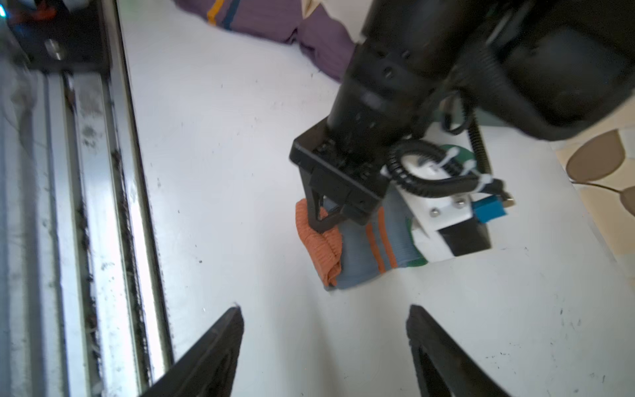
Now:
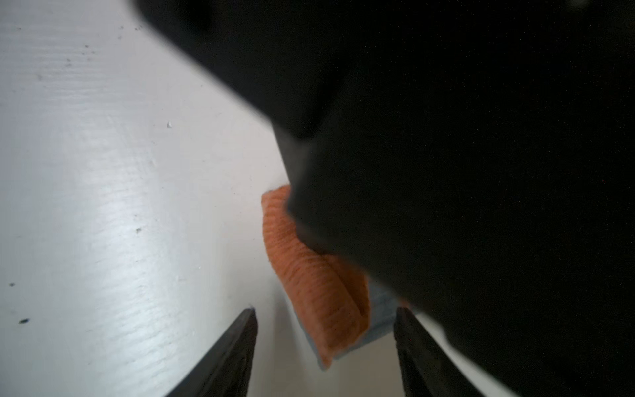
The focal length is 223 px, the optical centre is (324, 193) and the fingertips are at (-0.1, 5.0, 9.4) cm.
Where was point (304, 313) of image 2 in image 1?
[315, 261]
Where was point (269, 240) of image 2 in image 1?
[298, 225]
